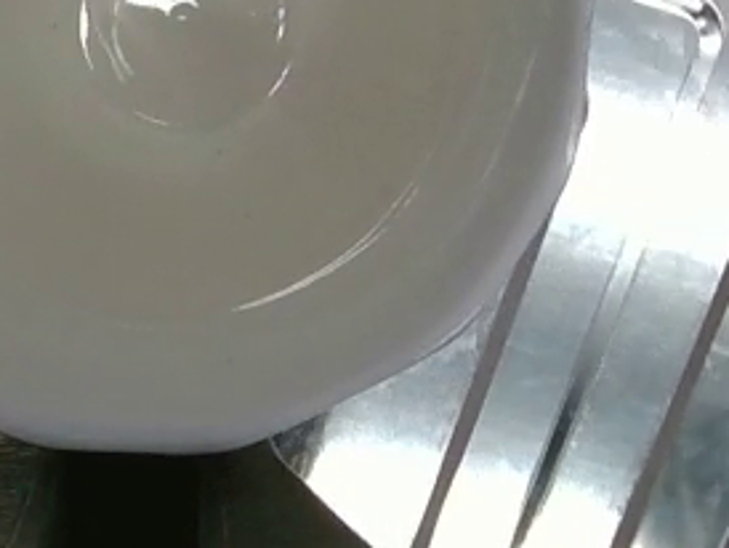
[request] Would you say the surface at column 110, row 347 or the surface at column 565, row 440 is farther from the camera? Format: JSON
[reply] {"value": "surface at column 565, row 440"}
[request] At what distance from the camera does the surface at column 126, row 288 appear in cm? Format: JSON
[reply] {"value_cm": 10}
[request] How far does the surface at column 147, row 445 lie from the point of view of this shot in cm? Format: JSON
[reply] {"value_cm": 10}
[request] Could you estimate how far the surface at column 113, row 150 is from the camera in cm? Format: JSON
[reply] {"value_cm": 11}
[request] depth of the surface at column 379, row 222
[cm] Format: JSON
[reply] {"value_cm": 10}
